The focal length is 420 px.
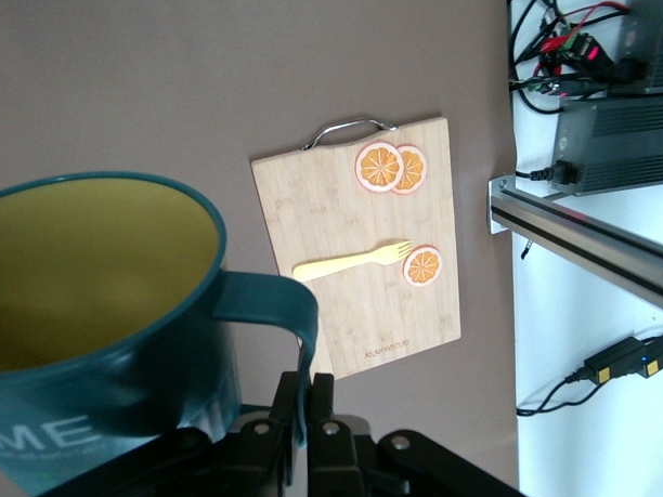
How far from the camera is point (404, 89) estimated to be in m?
0.492

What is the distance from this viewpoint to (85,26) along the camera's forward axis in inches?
15.46

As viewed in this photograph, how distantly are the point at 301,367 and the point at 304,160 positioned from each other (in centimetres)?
37.3

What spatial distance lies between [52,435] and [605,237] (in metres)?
0.458

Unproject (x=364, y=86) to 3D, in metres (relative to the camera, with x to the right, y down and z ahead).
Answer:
(0.038, -0.185, 0.479)

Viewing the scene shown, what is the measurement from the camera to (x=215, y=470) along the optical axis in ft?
0.313

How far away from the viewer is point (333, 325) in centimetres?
56.9

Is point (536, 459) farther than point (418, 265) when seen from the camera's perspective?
Yes

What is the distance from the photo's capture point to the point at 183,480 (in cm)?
10.5

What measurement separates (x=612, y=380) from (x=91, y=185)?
960 millimetres

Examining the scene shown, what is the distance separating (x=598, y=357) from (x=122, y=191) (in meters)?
0.873

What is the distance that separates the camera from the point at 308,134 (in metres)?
0.483

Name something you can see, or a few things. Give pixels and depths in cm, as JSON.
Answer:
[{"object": "cup", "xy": [102, 315], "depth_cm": 16.3}]

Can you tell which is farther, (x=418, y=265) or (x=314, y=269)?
(x=418, y=265)

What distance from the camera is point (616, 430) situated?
0.880m

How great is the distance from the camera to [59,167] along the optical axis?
42.9cm

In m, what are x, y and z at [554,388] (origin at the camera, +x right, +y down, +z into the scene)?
(0.414, 0.260, 0.770)
